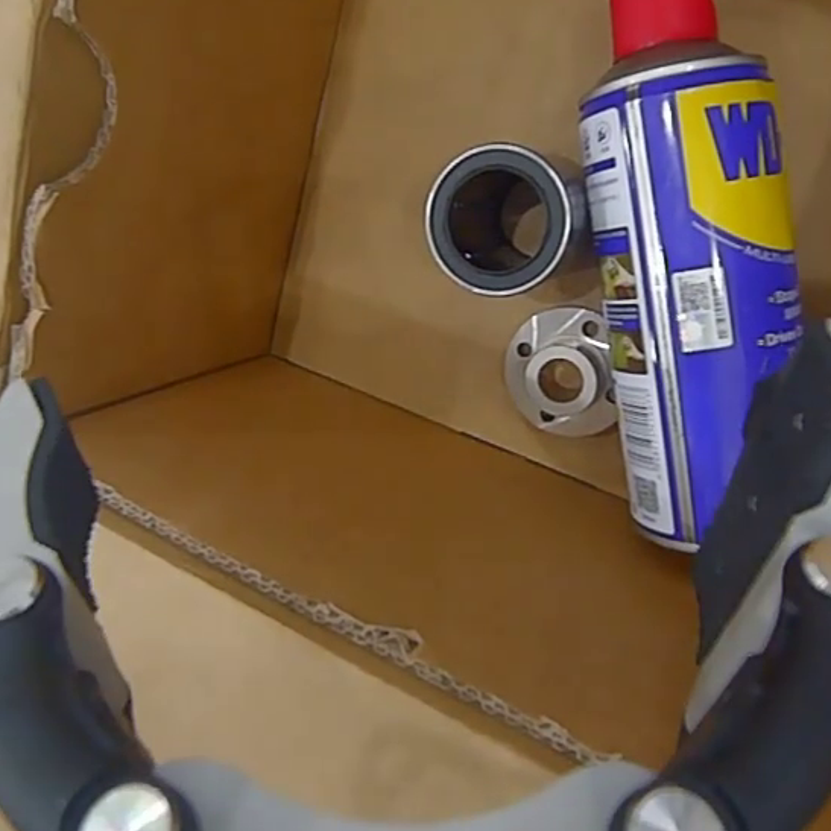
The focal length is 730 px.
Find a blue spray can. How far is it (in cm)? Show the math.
Position in the image: (695, 283)
Edge pixels: (598, 264), (793, 240)
Size in the image = sqrt((793 - 598)^2 + (264 - 240)^2) = 196 px
Physical size: about 6.2 cm
Depth = focal length * physical size / size in the image = 730 * 6.2 / 196 = 23.1 cm
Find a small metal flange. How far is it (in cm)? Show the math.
Position in the image: (564, 372)
Edge pixels: (549, 308), (564, 438)
Size in the image = sqrt((564 - 549)^2 + (438 - 308)^2) = 131 px
Physical size: about 5.5 cm
Depth = focal length * physical size / size in the image = 730 * 5.5 / 131 = 30.6 cm
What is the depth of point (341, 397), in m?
0.35
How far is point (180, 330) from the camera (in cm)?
30.9
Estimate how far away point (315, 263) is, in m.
0.36
